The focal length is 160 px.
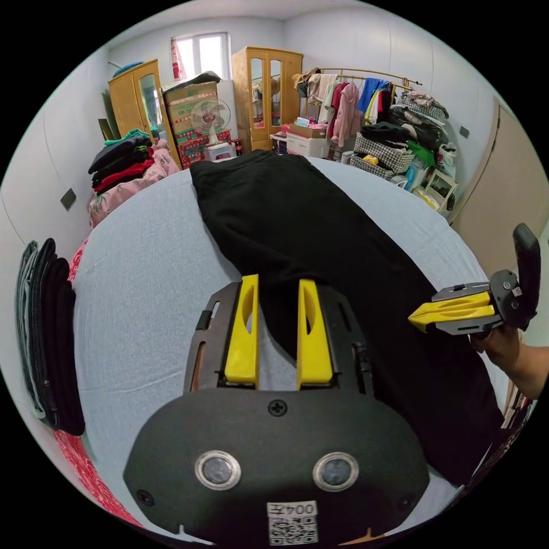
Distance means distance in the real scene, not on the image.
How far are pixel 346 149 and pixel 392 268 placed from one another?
2464 millimetres

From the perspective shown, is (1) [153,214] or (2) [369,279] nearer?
(2) [369,279]

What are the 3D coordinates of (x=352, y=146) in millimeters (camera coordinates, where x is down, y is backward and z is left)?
(-1745, -1666, -1043)

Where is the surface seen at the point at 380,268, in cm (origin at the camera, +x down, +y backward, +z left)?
(-1.2, -23.2, -17.2)

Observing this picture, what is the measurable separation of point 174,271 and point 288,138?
2.872m

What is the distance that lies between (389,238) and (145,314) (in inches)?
17.88

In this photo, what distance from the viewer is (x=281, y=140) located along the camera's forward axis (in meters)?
2.229

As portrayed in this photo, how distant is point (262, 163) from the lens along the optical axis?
0.417m

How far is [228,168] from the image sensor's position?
0.393 metres

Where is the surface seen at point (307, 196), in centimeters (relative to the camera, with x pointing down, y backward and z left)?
(-16.8, -32.6, -7.1)

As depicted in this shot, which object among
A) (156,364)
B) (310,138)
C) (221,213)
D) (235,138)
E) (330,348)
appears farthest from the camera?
(235,138)

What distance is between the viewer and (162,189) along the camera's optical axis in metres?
0.416

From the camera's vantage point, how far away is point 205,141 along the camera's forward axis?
76.07 inches

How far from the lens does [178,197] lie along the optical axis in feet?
1.210

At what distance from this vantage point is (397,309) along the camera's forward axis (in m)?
0.195

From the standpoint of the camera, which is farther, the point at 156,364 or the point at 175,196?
the point at 175,196

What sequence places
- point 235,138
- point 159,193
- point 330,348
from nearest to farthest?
point 330,348, point 159,193, point 235,138

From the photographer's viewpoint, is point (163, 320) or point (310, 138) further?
point (310, 138)

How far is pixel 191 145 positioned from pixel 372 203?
9.350 feet

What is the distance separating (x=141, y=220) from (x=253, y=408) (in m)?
0.489

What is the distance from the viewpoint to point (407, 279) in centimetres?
22.2

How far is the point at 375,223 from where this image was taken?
0.311 m

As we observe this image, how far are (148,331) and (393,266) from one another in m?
0.409
